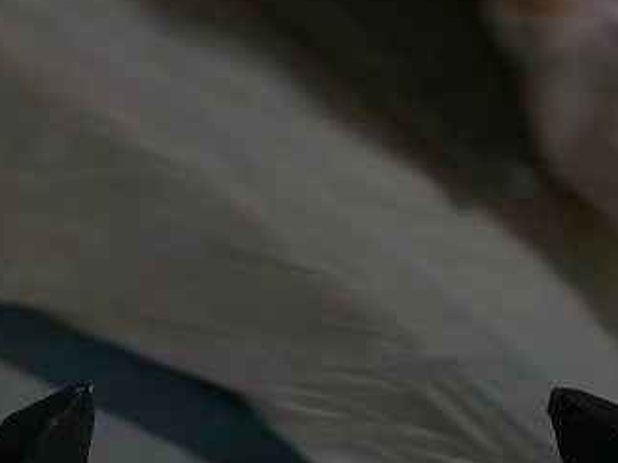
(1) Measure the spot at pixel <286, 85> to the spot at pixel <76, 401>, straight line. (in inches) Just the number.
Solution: 11.8
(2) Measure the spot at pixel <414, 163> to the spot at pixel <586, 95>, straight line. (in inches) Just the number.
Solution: 3.7
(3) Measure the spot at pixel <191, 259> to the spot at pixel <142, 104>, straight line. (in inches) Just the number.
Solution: 3.7
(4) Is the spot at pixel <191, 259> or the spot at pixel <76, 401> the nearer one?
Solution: spot at pixel <76, 401>
